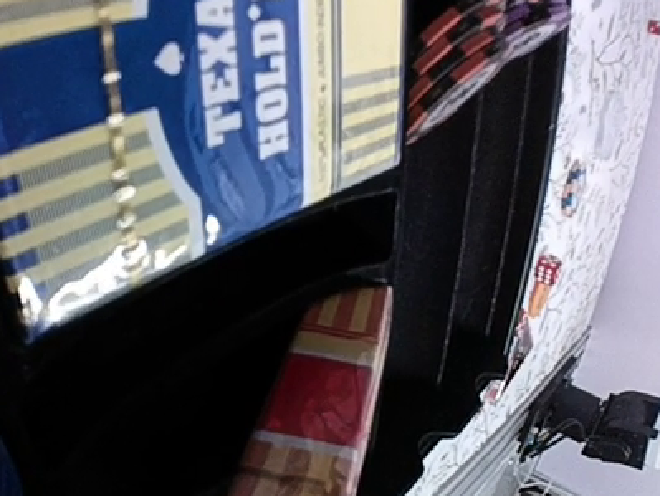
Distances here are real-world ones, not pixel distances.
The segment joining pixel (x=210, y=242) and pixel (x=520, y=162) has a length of 6.0 in.
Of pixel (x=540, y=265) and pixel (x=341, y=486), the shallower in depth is pixel (x=341, y=486).
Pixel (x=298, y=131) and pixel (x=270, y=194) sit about 0.5 in from each other.
